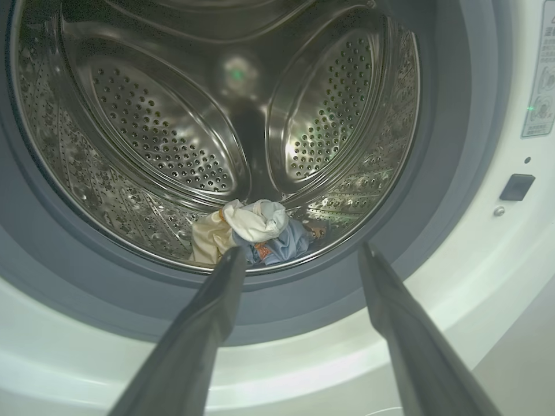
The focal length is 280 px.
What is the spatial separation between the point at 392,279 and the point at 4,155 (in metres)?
0.233

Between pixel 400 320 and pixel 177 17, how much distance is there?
479 millimetres

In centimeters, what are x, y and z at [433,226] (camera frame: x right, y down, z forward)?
(12.1, 1.5, 20.3)

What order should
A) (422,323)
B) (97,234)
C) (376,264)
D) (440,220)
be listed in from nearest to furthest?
(422,323), (376,264), (440,220), (97,234)

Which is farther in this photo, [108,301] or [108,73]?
[108,73]

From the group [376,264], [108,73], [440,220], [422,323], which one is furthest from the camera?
[108,73]

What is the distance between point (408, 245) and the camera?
21.5cm

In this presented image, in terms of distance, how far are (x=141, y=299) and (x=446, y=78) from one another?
0.271 m

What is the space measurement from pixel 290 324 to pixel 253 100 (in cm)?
36.0

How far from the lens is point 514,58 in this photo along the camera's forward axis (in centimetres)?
14.4

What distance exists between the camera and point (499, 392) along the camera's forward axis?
1.607 ft

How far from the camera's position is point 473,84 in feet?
0.487

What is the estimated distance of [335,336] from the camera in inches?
10.66

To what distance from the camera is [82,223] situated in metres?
0.252

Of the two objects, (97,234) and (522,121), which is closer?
(522,121)

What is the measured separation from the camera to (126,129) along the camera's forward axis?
491mm

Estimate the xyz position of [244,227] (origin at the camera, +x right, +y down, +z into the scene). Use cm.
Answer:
(-3.3, 2.1, 29.7)

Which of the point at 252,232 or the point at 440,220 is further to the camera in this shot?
the point at 252,232

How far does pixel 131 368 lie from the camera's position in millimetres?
249

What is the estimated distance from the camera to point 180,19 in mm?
410

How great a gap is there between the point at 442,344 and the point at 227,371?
27.0 cm

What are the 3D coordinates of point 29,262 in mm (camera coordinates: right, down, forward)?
(-150, 33, 182)

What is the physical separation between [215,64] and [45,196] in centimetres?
31.2
